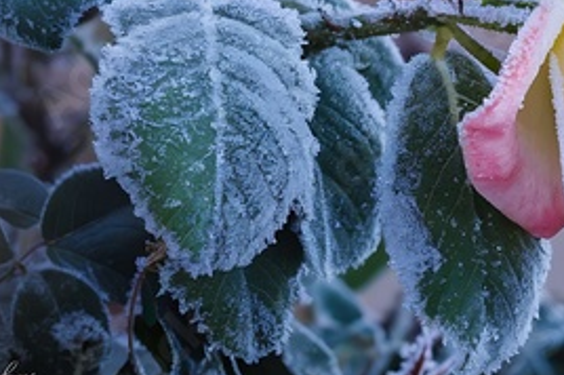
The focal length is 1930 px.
longest extent of the green leaf seen at [453, 222]:
0.070 m
longest extent of the small leaflet seen at [344, 167]:
0.052 m
direct distance the green leaf seen at [453, 222]–the pink-tipped petal seen at [520, 133]:
0.027 m
